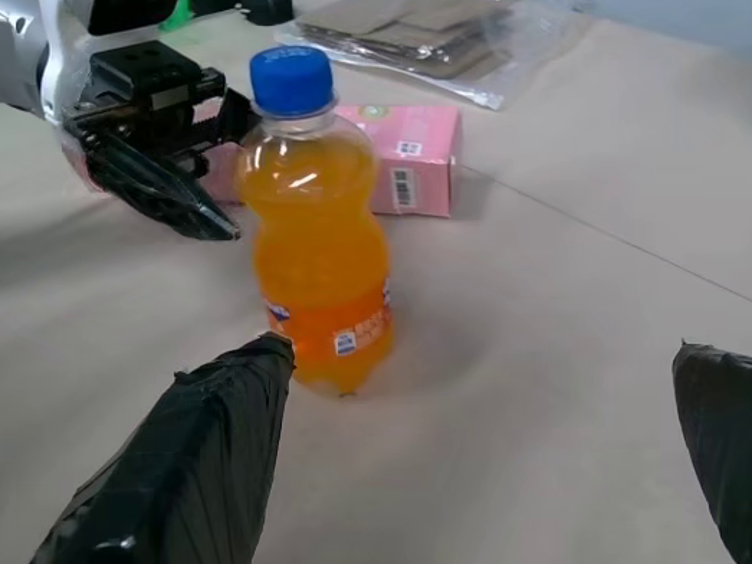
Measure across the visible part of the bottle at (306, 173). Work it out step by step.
Physical span ≈ 15.5 cm
Opposite edges: (291, 47), (333, 389)
Span in the image = √((333 − 291)² + (389 − 47)²) = 345 px
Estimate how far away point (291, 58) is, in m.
0.206
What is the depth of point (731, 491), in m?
0.081
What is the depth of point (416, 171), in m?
0.359
